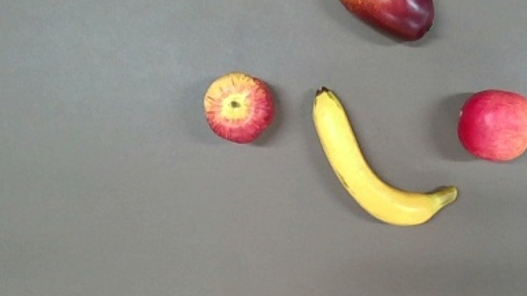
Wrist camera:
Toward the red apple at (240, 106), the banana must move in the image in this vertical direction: up.
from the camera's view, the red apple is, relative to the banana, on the left.
